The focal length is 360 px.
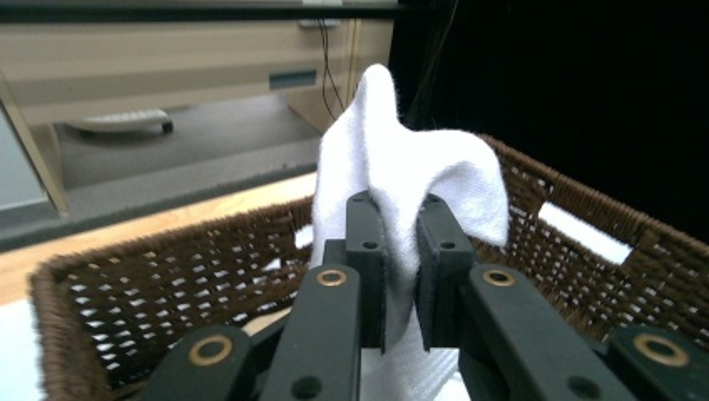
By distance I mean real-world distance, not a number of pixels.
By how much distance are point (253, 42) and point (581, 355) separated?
145.7cm

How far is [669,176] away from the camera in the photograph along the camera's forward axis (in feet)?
3.351

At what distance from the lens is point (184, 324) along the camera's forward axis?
0.866 ft

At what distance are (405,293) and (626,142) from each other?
1.290 meters

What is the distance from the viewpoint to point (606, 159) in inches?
45.07

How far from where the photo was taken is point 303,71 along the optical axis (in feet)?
4.897

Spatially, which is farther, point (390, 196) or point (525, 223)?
point (525, 223)

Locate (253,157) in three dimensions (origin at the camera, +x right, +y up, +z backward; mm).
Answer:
(-467, 197, -1667)

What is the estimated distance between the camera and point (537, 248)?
1.194 feet

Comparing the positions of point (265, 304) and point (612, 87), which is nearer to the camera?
point (265, 304)

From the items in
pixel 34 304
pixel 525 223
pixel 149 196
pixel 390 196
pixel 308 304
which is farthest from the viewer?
pixel 149 196

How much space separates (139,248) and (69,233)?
126.1 cm

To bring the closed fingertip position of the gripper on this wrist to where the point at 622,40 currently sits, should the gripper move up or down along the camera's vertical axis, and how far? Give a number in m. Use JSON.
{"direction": "up", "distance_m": 0.463}

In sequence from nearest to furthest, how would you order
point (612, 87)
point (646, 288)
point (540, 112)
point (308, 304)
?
point (308, 304), point (646, 288), point (612, 87), point (540, 112)

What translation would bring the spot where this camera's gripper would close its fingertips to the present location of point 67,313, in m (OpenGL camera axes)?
(-0.158, -0.051, -0.072)

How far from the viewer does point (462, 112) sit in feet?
5.124

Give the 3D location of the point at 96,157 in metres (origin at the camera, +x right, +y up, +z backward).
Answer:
(-1.102, 0.183, -1.533)

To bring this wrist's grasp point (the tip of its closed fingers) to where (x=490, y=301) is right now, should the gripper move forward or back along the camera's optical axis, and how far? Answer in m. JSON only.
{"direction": "back", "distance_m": 0.050}

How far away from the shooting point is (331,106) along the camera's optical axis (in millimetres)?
1669

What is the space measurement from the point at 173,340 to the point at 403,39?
4.733 feet

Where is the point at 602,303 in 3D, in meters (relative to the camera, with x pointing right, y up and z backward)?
(0.224, -0.093, -0.326)

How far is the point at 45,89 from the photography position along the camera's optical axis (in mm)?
1059

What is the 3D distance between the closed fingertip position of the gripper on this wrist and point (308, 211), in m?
0.174

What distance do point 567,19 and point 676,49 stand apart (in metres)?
0.311

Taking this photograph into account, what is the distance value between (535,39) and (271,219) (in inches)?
51.42

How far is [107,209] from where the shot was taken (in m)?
1.287

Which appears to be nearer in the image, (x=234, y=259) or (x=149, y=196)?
(x=234, y=259)
